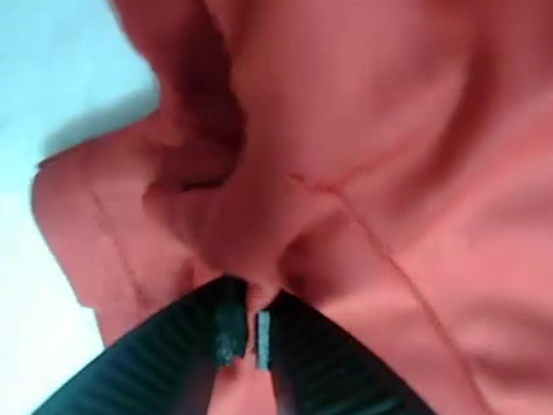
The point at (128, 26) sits 11.7 centimetres from the camera.
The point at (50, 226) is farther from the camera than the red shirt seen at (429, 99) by 2.2 centimetres.
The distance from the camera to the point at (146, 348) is 10.7 centimetres.
